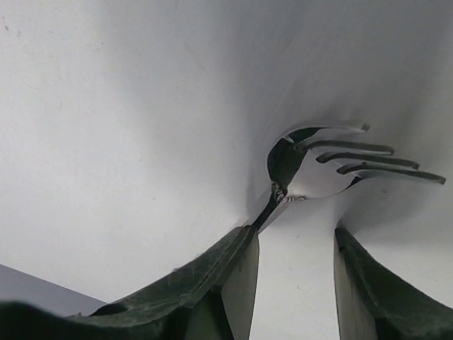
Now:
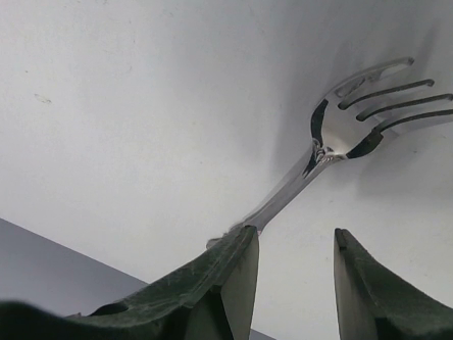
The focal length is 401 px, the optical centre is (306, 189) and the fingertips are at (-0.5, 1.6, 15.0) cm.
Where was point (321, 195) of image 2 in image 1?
[287, 231]
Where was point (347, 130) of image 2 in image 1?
[307, 171]
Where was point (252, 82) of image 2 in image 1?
[198, 119]
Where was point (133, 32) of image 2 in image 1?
[57, 66]
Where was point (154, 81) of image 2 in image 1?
[90, 116]
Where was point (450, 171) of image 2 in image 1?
[423, 211]
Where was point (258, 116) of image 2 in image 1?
[209, 154]
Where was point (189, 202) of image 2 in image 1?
[147, 234]
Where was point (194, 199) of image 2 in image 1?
[151, 232]
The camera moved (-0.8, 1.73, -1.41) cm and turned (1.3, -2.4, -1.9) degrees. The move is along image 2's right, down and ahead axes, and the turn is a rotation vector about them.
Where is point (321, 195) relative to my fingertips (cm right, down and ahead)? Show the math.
In image 1: (287, 231)
Lens distortion: small
With the camera's turn undone = (287, 231) rotated by (-1.3, 2.4, 1.9) degrees = (302, 240)
Shift in y = 240 - 195 = 45 px
Pixels from centre = 240 - 189 = 51 px
Depth = (focal length · move down - pixels from centre · move ahead) / shift = (401 · 1.73 - 51 · (-1.41)) / 45 = (693.73 - (-71.91)) / 45 = 765.64 / 45 = 17.0 cm
Right of the camera = (x - centre x) · depth / focal length = (321 - 306) · 17.0 / 401 = 0.6 cm
Down from the camera = (y - centre y) · depth / focal length = (195 - 189) · 17.0 / 401 = 0.3 cm
From the fingertips = (right, down, depth) - fingertips = (0.6, 0.3, 17.0) - (-0.5, 1.6, 15.0) = (1.1, -1.3, 2.0) cm
If I closed now, would that point be between the fingertips? no
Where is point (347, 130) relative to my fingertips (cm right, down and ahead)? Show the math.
In image 1: (307, 171)
Lens distortion: small
With the camera's turn undone = (307, 171) rotated by (-1.3, 2.4, 1.9) degrees = (324, 180)
Shift in y = 180 - 130 = 50 px
Pixels from centre = 180 - 189 = -9 px
Depth = (focal length · move down - pixels from centre · move ahead) / shift = (401 · 1.73 - (-9) · (-1.41)) / 50 = (693.73 - 12.69) / 50 = 681.04 / 50 = 13.6 cm
Right of the camera = (x - centre x) · depth / focal length = (347 - 306) · 13.6 / 401 = 1.4 cm
Down from the camera = (y - centre y) · depth / focal length = (130 - 189) · 13.6 / 401 = -2.0 cm
From the fingertips = (right, down, depth) - fingertips = (1.4, -2.0, 13.6) - (-0.5, 1.6, 15.0) = (1.9, -3.6, -1.4) cm
If I closed now, would that point be between the fingertips? no
